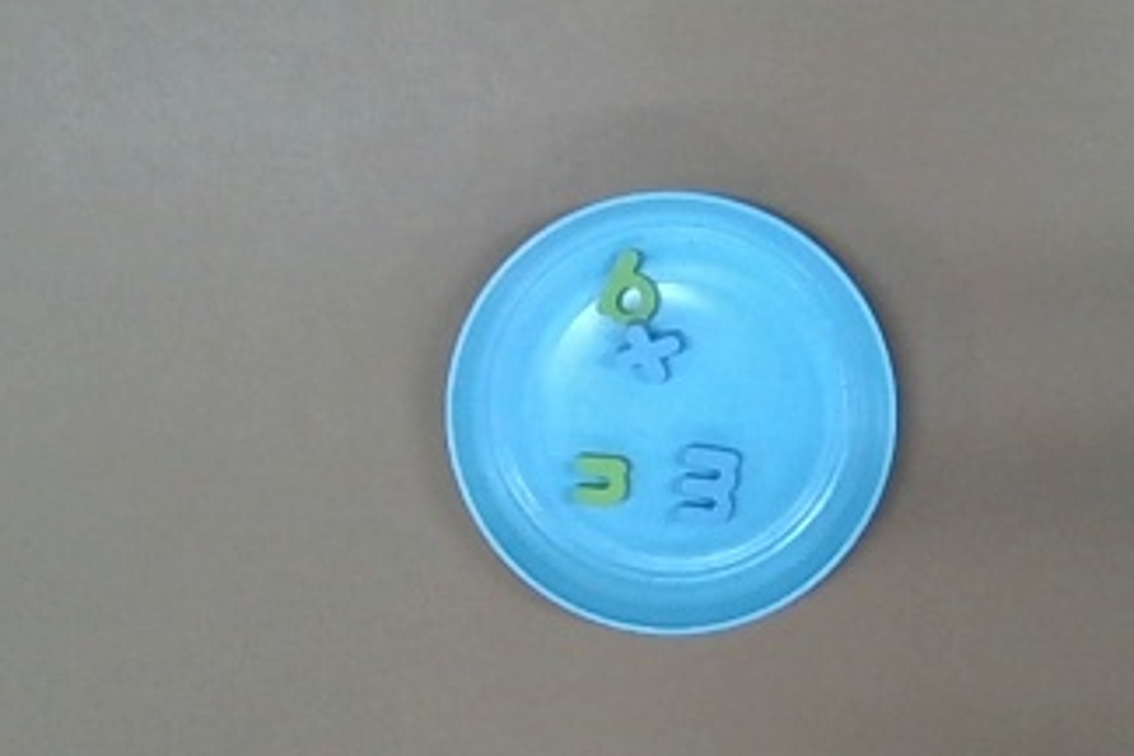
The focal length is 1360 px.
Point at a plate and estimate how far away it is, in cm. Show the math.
Position in the image: (824, 369)
Edges: (446, 414), (897, 414)
Size in pixels = 897 − 446 = 451 px
Actual size ≈ 20.1 cm
Depth = focal length × actual size / size in pixels = 1360 × 20.1 / 451 = 60.6 cm
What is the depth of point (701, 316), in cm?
61.6
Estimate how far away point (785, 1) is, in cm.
60.1
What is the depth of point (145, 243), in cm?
61.8
